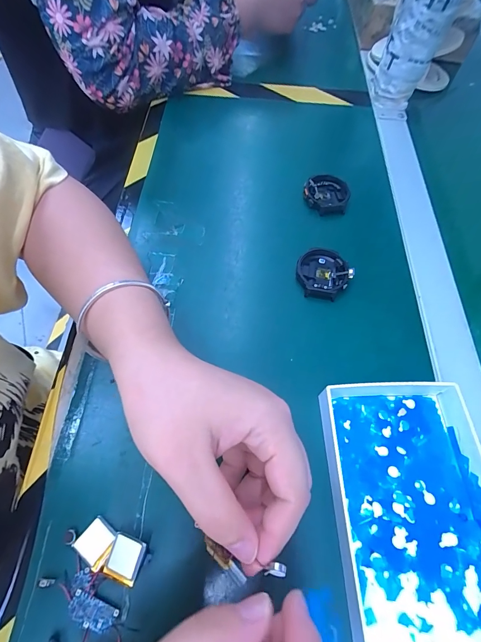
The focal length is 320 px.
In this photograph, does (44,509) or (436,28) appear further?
(436,28)

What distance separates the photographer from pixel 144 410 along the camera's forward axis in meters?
0.159

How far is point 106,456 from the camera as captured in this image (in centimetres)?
23.4

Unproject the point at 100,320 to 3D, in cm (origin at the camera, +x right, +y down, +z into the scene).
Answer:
(-8.7, 0.0, 20.1)

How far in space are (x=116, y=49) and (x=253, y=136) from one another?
0.192 meters

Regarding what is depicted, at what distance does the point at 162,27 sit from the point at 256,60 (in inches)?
6.63

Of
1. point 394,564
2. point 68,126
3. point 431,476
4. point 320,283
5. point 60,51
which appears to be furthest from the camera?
point 68,126

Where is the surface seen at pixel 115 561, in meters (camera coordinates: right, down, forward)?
(-0.076, 0.145, 0.194)

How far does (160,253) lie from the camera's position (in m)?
0.313

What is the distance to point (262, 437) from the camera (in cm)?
15.3

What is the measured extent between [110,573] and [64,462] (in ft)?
0.257

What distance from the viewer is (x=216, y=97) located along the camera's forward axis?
440 millimetres

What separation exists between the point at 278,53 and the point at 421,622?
667mm

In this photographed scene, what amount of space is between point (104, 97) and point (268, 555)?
1.626ft

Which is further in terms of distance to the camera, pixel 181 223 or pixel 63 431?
pixel 181 223

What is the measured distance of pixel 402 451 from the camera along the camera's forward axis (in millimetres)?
236

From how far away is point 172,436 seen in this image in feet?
0.484

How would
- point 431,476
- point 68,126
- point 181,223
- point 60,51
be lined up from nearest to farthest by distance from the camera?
point 431,476
point 181,223
point 60,51
point 68,126

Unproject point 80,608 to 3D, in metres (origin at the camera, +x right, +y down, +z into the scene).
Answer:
(-0.093, 0.166, 0.186)

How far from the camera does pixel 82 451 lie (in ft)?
0.767

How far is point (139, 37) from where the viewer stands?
36.7cm

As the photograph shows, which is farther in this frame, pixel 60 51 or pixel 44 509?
pixel 60 51

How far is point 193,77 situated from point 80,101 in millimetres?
173
